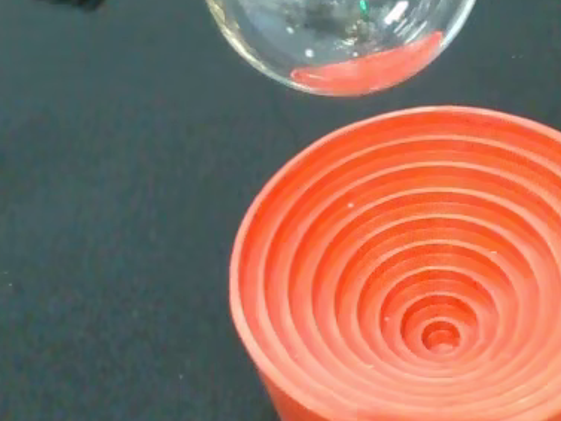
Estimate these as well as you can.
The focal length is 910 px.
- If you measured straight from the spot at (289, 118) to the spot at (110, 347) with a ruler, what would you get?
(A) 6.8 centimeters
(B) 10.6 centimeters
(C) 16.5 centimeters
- (B) 10.6 centimeters
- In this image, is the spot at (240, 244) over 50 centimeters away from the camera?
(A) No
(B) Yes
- (A) No
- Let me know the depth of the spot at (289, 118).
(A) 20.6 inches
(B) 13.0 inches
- (B) 13.0 inches
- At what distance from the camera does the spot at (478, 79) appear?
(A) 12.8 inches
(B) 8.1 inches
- (A) 12.8 inches
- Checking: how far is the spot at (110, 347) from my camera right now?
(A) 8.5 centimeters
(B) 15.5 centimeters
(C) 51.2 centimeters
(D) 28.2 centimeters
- (D) 28.2 centimeters
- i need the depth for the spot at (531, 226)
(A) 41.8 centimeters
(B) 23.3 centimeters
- (B) 23.3 centimeters
